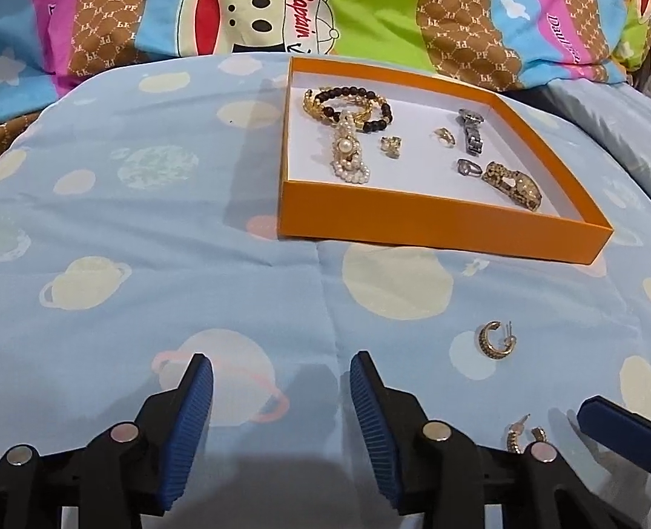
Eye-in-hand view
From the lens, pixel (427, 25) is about 18.2 in away.
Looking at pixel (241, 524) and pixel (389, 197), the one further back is pixel (389, 197).
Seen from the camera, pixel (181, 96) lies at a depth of 11.0 in.
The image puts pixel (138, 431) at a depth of 2.8 in.
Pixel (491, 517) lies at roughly 4.1 in from the camera.
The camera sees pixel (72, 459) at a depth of 2.5 in.
